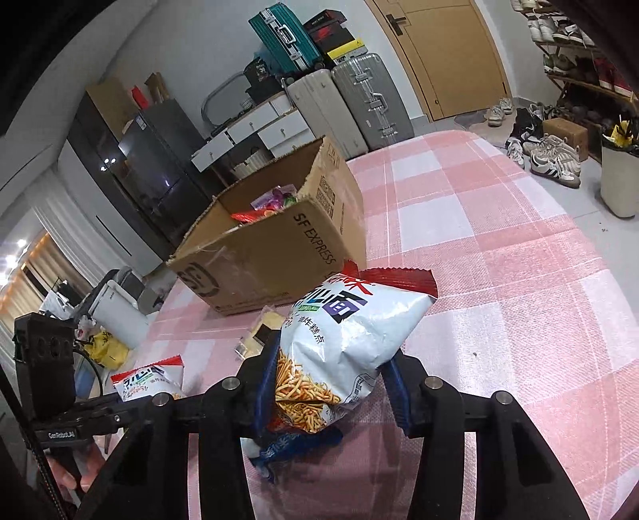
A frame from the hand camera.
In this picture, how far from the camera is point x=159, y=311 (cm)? 44 cm
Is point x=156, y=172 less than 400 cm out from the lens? yep
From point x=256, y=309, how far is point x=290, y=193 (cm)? 14 cm
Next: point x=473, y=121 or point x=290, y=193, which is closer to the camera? point x=290, y=193
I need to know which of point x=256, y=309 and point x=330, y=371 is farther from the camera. point x=256, y=309
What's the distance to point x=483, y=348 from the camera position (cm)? 13 cm
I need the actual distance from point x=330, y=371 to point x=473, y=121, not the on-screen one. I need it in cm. 214 cm
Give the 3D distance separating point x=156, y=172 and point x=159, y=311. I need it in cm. 191 cm
